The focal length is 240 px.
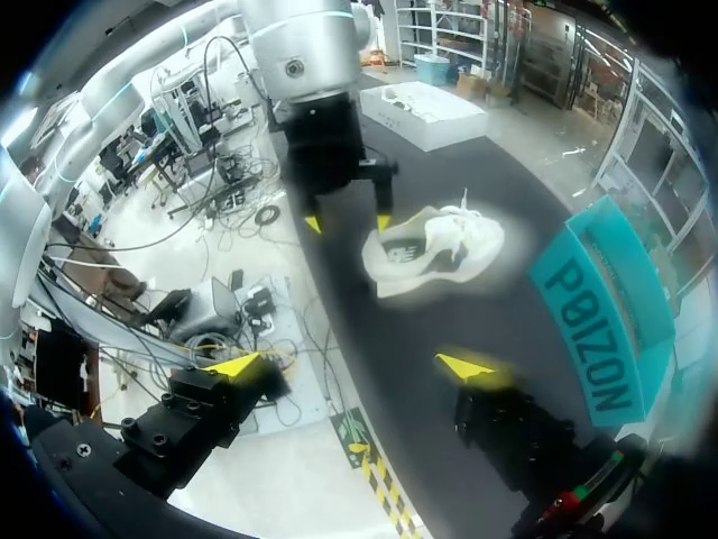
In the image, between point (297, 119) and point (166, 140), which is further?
point (166, 140)

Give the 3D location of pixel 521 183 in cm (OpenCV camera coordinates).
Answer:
(48.1, -24.8, 51.3)

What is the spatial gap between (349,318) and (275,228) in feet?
4.30

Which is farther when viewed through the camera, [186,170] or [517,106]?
[517,106]

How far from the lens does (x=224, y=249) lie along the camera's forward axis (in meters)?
1.54

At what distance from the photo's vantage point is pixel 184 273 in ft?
4.95

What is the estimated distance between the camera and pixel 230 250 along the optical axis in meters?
1.52

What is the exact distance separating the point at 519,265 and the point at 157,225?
2.94 meters

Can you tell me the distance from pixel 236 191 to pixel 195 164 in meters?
0.47

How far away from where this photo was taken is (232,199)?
69.59 inches

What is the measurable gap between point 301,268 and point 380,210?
1.11m

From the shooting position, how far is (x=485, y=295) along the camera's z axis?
386mm

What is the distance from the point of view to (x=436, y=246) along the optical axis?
33.4 cm

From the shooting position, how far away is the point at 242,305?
1.13m

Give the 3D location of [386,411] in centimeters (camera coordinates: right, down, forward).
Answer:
(5.5, 22.0, 32.2)

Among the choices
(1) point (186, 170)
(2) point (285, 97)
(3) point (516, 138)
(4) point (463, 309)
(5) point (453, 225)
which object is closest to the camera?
(2) point (285, 97)

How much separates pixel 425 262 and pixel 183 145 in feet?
7.48

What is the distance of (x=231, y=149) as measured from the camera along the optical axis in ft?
7.55

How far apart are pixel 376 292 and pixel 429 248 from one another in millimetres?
131

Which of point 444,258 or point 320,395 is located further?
point 320,395

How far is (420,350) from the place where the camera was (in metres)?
0.36

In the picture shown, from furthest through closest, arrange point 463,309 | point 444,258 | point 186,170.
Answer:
point 186,170 → point 463,309 → point 444,258

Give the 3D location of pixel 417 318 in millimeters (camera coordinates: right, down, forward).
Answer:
(113, 81, 388)
